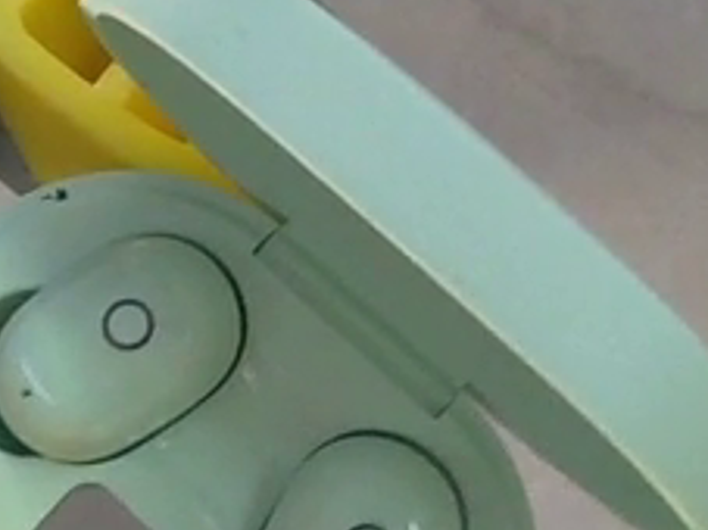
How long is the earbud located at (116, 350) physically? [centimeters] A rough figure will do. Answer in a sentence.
Based on the photo, the length of the earbud located at (116, 350) is estimated at 2 cm.
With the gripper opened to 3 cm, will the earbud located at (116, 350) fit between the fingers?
Yes.
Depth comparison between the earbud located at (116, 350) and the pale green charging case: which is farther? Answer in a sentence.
Given the earbud located at (116, 350) and the pale green charging case, the farther one from the lens is the earbud.
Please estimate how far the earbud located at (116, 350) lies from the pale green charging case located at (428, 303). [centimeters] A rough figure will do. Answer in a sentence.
The estimated distance from the pale green charging case located at (428, 303) to the earbud located at (116, 350) is 3 cm.
